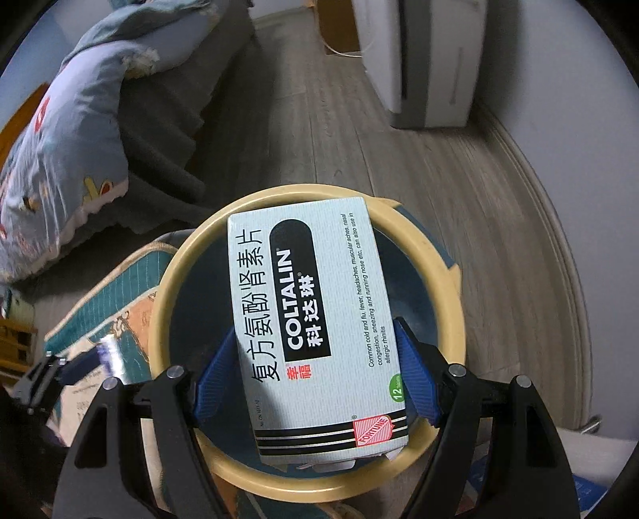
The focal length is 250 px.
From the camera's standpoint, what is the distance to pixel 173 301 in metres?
0.202

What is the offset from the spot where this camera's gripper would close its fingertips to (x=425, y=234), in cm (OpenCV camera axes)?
(8.0, -5.7, 3.9)

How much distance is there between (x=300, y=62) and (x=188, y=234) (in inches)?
40.23

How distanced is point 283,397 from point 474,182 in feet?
1.929

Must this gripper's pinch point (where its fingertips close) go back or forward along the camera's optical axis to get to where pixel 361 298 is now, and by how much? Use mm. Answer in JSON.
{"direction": "back", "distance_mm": 24}

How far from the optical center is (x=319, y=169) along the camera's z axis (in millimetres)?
557

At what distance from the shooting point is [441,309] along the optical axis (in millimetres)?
150

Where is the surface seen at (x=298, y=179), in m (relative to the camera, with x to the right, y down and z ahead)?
(-0.043, -0.193, 0.558)

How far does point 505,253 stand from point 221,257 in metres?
0.512

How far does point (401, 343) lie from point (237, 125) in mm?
844

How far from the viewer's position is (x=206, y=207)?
1.914ft

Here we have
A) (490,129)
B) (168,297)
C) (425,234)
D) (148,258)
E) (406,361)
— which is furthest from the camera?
(490,129)

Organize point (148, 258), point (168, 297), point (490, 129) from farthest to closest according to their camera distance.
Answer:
point (490, 129) > point (148, 258) > point (168, 297)

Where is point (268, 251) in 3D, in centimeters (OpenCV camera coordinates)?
(-2.2, -0.5, 11.3)

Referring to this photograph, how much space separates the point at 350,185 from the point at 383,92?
311 millimetres

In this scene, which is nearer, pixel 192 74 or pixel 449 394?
pixel 449 394

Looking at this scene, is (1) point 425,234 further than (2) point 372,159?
No

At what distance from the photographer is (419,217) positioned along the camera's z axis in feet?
1.520

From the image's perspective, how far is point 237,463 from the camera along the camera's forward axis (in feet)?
0.452

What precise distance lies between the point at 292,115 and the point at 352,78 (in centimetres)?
29.8

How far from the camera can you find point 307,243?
0.370ft

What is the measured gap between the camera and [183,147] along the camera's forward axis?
0.466 m

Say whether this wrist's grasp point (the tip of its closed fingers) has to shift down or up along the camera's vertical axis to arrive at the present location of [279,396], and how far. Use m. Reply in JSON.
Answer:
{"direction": "down", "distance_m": 0.022}

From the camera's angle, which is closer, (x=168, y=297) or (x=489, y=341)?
(x=168, y=297)

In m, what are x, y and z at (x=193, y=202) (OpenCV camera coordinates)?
(-0.268, -0.129, 0.480)

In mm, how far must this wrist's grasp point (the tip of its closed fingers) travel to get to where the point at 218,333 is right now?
186

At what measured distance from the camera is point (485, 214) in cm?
43.5
